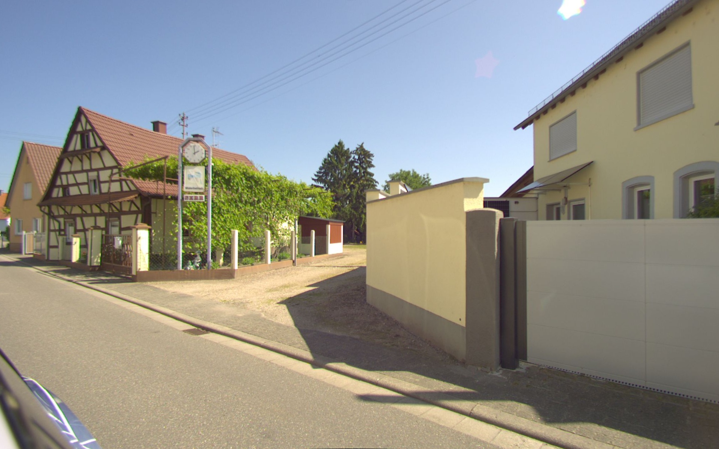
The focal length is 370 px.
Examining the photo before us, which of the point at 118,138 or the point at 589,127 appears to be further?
the point at 118,138

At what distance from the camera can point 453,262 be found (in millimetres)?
4552

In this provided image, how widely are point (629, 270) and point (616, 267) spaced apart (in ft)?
0.31

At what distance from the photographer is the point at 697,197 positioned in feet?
25.5

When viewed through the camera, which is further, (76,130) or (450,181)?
(76,130)

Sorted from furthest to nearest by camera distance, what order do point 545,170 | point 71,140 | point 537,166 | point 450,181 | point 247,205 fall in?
point 71,140 > point 537,166 > point 247,205 > point 545,170 > point 450,181

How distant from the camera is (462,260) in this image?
4.40 m

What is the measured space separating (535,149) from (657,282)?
1293cm

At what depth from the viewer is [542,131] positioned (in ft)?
47.0

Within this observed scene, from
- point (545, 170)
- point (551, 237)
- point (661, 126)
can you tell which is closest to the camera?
point (551, 237)

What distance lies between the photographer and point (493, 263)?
406 cm

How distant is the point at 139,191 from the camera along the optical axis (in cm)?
1636

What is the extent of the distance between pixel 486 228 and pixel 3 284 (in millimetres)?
13770

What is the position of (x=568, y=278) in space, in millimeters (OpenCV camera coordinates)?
(2162, 544, 3762)

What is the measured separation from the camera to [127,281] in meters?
11.4

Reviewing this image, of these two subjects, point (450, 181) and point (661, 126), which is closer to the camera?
point (450, 181)

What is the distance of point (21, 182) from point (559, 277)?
1471 inches

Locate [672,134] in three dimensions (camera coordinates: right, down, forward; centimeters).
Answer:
(695, -190, 816)

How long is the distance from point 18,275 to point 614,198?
19584 mm

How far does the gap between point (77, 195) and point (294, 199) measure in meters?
10.5

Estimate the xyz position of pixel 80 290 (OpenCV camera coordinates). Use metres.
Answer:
(-7.25, 1.74, 9.90)

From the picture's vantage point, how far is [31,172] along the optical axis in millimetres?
27612

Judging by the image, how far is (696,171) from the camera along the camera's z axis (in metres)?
7.74
